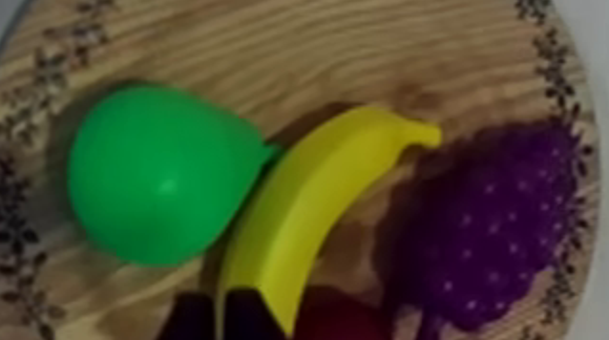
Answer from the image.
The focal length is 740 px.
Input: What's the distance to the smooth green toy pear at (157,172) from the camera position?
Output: 265 mm
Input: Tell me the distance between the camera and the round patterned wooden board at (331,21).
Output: 342 mm
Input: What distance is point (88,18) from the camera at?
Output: 295 mm
